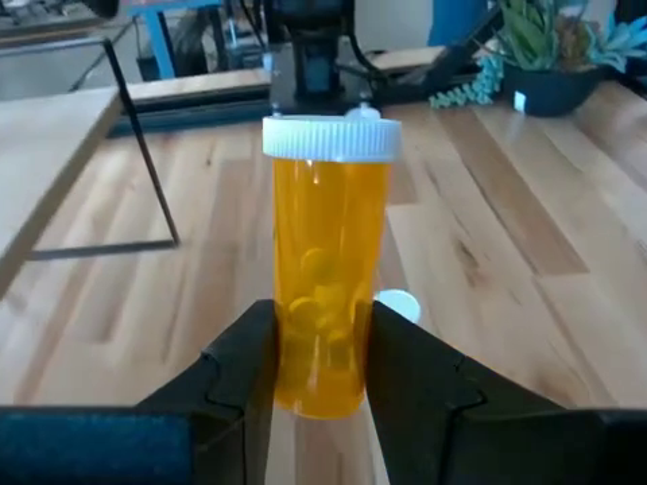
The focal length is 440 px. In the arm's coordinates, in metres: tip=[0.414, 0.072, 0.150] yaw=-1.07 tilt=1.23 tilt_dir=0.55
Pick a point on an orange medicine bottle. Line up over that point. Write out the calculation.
Orange medicine bottle: at (322, 284)
Going straight down, the gripper lands at: (326, 322)
Error right in the picture ≈ 0.001 m
Error up in the picture ≈ -0.009 m (as if seen from straight overhead; perspective puts the point's pixel above the landing spot)
Picture right, in the arm's axes = (cos(yaw), sin(yaw)) = (cos(-1.07), sin(-1.07)) = (0.480, -0.877)
Picture up, in the arm's axes = (-sin(yaw), cos(yaw)) = (0.877, 0.480)
Move = error right · picture right + error up · picture up = 0.001 · (0.480, -0.877) + (-0.009) · (0.877, 0.480) = (-0.007, -0.005) m
Goal = tip + move = (0.414, 0.072) + (-0.007, -0.005) = (0.407, 0.067) m
Length of the move = √((-0.007)² + (-0.005)²) = 0.009 m
Already lined up (within 0.02 m)? 0.009 < 0.02, so yes
